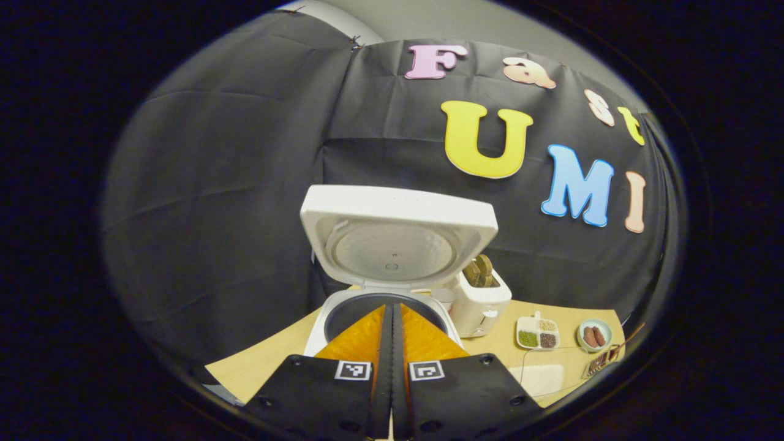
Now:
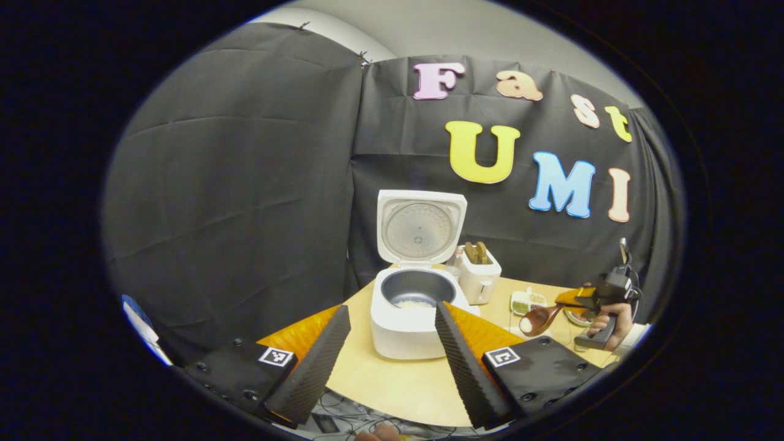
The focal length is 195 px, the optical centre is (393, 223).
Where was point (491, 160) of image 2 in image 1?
[497, 149]
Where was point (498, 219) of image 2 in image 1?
[503, 225]
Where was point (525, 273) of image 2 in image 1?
[531, 292]
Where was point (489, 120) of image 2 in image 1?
[495, 103]
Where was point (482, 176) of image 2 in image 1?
[486, 168]
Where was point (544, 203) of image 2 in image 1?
[559, 207]
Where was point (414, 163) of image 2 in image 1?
[399, 150]
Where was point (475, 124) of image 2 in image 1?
[478, 105]
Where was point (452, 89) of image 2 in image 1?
[451, 69]
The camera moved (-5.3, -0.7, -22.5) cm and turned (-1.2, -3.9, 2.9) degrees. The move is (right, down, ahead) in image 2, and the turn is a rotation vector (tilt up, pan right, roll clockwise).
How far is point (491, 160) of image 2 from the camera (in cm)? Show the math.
Match in image 1: (497, 149)
Lens distortion: too large to triangulate
Depth ≈ 80.6 cm
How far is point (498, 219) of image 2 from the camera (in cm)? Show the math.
Match in image 1: (503, 225)
Lens distortion: too large to triangulate
Depth ≈ 85.1 cm
